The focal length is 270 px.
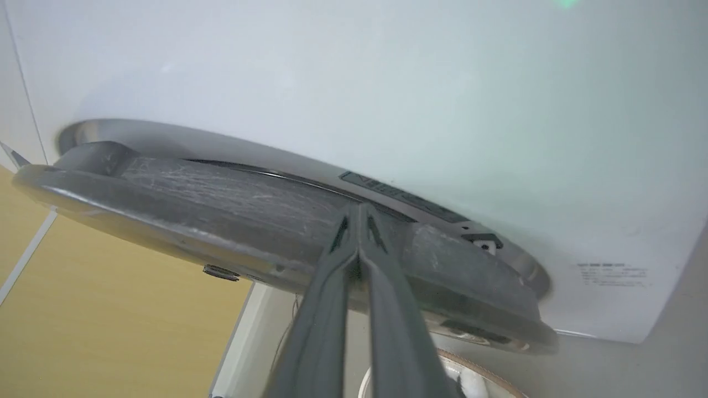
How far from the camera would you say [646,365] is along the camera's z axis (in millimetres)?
398

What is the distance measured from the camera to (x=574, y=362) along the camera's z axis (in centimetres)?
45.6

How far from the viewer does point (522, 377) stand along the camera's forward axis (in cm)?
47.1

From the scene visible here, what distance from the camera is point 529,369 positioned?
1.566ft

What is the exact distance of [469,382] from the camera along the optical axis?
49.6 cm

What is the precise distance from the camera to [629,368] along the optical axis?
40.9 centimetres

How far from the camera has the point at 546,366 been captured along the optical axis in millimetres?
477
